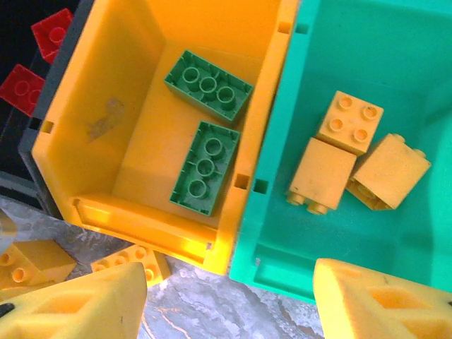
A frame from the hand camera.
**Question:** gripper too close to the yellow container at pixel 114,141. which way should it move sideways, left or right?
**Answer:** right

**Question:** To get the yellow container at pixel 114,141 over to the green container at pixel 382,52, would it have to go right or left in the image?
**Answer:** right

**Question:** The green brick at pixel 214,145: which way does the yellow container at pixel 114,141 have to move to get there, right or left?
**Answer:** right

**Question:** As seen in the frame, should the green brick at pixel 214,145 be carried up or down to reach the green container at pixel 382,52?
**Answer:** up

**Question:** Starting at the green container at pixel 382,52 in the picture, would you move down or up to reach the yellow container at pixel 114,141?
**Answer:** down

